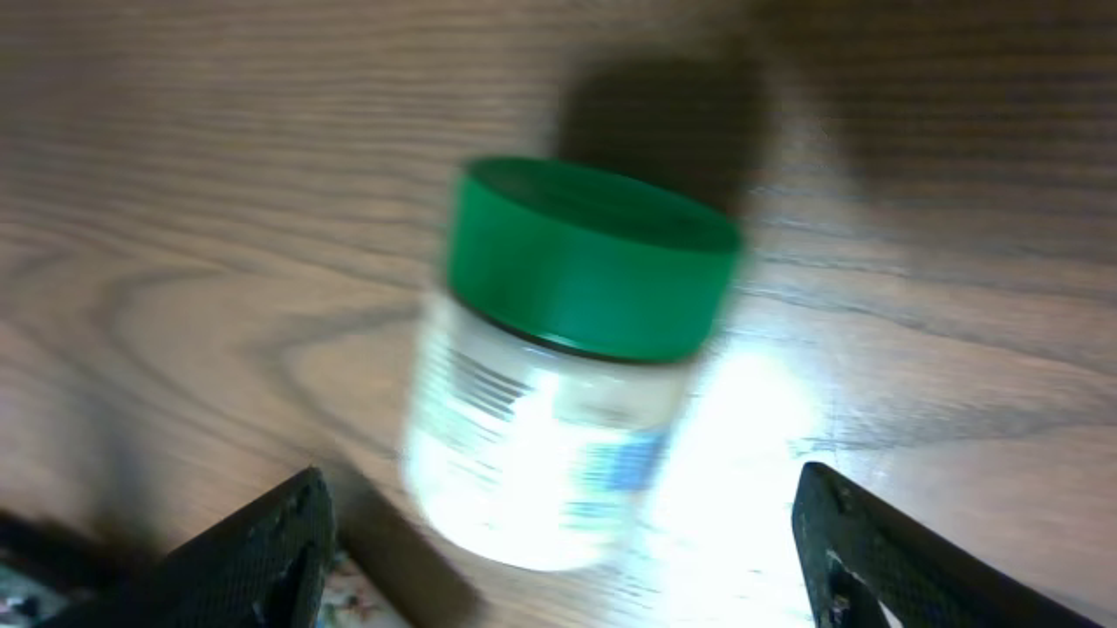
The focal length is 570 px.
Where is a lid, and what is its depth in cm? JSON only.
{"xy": [590, 260], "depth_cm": 9.7}
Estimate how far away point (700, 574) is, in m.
0.186
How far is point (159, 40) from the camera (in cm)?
20.9
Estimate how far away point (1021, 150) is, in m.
0.121
